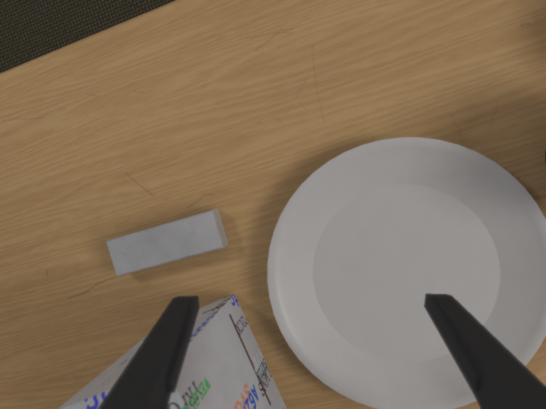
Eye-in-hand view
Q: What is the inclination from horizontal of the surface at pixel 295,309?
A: 22°.
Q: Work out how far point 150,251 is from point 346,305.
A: 11 cm.
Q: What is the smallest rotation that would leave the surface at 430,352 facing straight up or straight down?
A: 0°.
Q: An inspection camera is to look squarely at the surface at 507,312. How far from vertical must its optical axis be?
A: 20°.
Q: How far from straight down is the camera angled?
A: 11°.
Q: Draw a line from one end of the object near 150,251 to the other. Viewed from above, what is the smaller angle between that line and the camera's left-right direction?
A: 16°.
